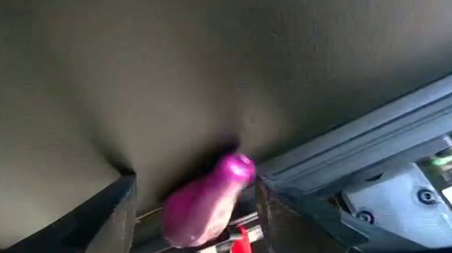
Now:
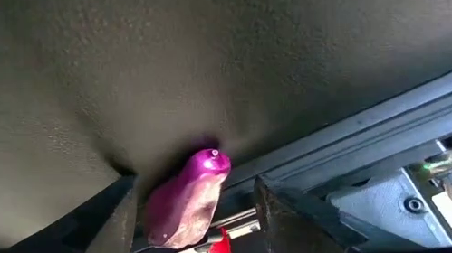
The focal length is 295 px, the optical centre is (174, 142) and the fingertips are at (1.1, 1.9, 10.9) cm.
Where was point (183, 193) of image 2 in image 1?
[209, 195]
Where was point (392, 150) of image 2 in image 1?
[403, 146]
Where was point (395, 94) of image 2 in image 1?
[405, 93]
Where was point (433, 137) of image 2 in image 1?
[441, 133]
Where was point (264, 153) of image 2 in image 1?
[282, 152]
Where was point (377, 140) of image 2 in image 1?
[388, 137]
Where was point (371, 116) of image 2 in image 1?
[383, 114]
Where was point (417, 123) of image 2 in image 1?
[425, 120]
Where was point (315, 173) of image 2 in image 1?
[330, 170]
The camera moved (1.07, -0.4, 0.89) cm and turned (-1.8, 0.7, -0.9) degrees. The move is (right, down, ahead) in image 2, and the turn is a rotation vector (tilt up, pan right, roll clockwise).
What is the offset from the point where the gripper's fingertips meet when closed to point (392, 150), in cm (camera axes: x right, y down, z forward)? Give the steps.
Same point in image 1: (403, 146)
Lens distortion: small
Without the rotation = (403, 146) rotated by (1.8, -0.7, 0.9) degrees = (397, 140)
Shift in y = 140 - 150 = -10 px
Pixels from centre = 140 - 142 = -2 px
Depth = (focal length × move down - pixels from centre × move ahead) / shift = (295 × (-0.4) - (-2) × 0.89) / (-10) = (-118 - (-1.78)) / (-10) = -116.22 / (-10) = 11.6 cm
Right of the camera = (x - centre x) × depth / focal length = (392 - 174) × 11.6 / 295 = 8.6 cm
Down from the camera = (y - centre y) × depth / focal length = (150 - 142) × 11.6 / 295 = 0.3 cm
From the fingertips = (right, down, depth) - fingertips = (8.6, 0.3, 11.6) - (1.1, 1.9, 10.9) = (7.5, -1.6, 0.7) cm
Between the fingers? no
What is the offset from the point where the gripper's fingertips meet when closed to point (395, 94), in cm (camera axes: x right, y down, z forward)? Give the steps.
Same point in image 1: (405, 93)
Lens distortion: small
Without the rotation = (405, 93) rotated by (1.8, -0.7, 0.9) degrees = (401, 88)
Shift in x = 401 - 395 = 6 px, too small to triangulate
Depth ≈ 10.8 cm
Right of the camera = (x - centre x) × depth / focal length = (395 - 174) × 10.8 / 295 = 8.1 cm
Down from the camera = (y - centre y) × depth / focal length = (94 - 142) × 10.8 / 295 = -1.8 cm
From the fingertips = (right, down, depth) - fingertips = (8.1, -1.8, 10.8) - (1.1, 1.9, 10.9) = (7.0, -3.7, -0.1) cm
Between the fingers? no
